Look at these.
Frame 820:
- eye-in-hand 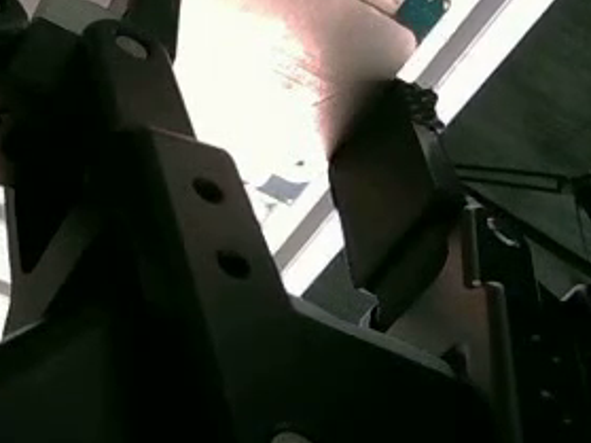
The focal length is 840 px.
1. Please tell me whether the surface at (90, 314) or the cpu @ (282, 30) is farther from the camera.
The cpu @ (282, 30)
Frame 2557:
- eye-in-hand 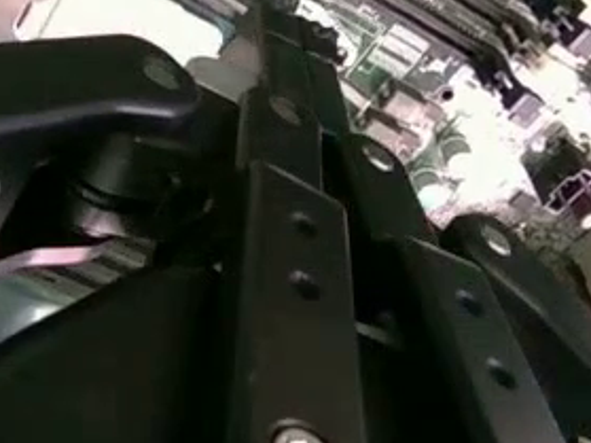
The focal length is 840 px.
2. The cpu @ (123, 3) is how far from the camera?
7.4 inches
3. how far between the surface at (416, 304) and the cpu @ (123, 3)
4.9 inches
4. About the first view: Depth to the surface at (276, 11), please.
5.5 inches
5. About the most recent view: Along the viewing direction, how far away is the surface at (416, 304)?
3.7 inches
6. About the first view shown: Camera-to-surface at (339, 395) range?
2.9 inches
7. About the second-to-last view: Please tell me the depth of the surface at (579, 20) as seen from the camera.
48.0 inches
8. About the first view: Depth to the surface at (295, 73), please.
5.8 inches
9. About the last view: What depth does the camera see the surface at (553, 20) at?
7.6 inches
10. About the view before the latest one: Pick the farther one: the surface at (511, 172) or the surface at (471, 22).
The surface at (511, 172)
